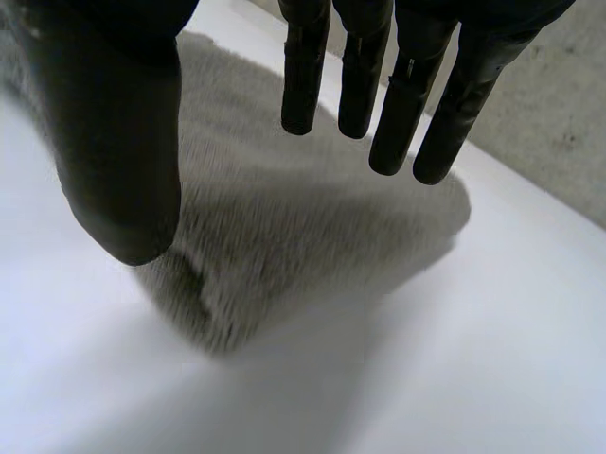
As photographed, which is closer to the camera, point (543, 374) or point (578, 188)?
point (543, 374)

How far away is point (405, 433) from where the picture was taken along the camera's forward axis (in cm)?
22.5

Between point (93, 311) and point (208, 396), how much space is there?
85 millimetres

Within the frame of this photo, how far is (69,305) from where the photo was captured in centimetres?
21.6

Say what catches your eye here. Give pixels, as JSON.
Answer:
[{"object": "towel", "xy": [285, 237]}]

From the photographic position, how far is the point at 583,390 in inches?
11.83

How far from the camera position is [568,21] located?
492 millimetres

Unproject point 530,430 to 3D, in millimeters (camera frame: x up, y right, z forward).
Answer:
(-143, 159, 254)

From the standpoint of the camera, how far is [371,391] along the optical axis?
0.782 ft

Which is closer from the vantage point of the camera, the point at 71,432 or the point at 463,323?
the point at 71,432

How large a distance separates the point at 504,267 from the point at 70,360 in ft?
1.228

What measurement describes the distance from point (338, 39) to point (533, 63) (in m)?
0.358

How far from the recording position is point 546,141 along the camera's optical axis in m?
0.534

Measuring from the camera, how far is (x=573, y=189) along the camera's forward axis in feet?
1.720

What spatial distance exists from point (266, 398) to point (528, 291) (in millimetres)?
285

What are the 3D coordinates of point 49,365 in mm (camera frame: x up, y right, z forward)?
(-74, -131, 193)

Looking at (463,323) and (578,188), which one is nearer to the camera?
(463,323)

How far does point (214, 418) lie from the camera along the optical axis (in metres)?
0.200
